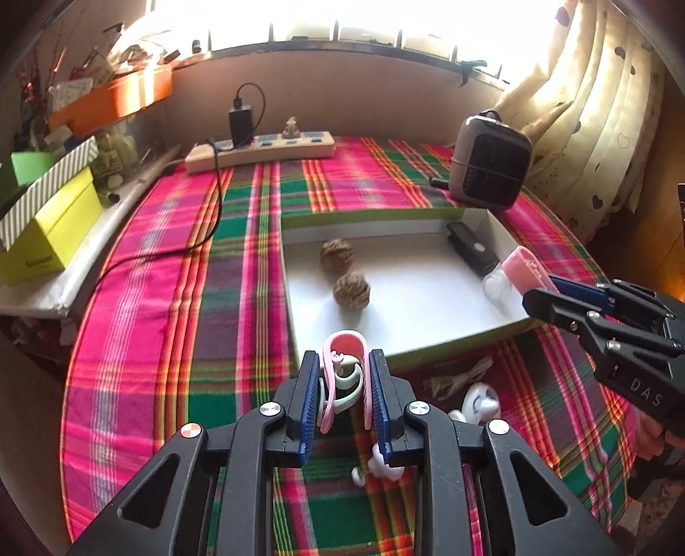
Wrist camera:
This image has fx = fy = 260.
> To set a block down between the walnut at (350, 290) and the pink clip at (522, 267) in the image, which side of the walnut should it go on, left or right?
right
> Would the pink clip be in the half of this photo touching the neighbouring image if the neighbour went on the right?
yes
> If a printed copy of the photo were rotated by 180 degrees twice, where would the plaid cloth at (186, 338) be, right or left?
left
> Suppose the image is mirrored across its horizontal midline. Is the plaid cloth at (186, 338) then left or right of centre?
left
